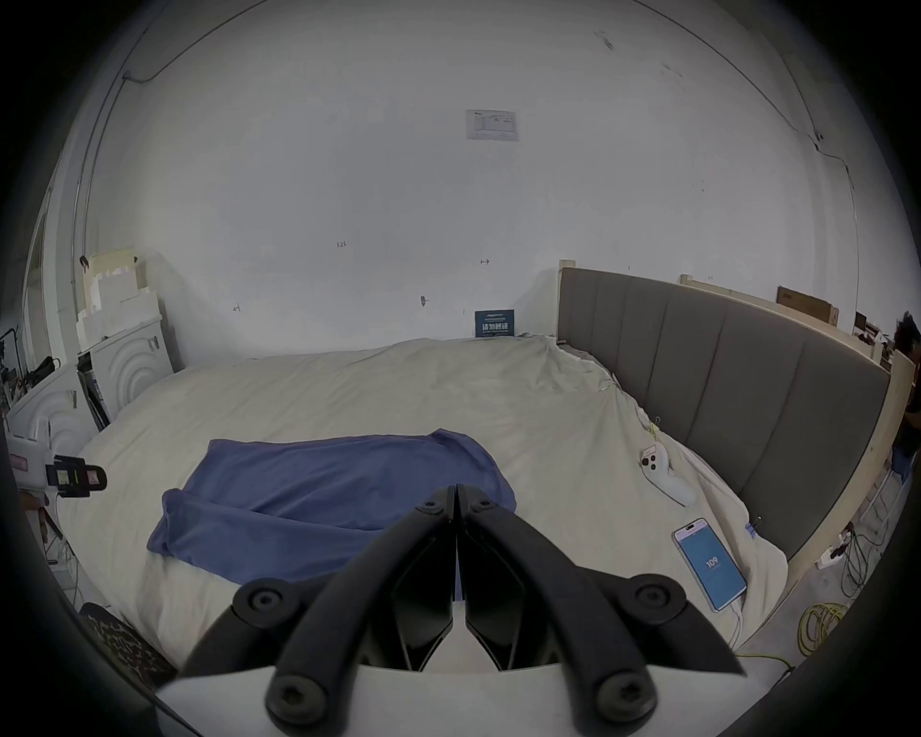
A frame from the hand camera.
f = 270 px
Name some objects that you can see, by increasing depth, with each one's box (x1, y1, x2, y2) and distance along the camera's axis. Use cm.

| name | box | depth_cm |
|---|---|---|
| blue cloth | [147, 429, 515, 584] | 32.6 |
| white handheld controller | [640, 441, 697, 507] | 36.9 |
| dark blue sign | [475, 309, 515, 337] | 120.4 |

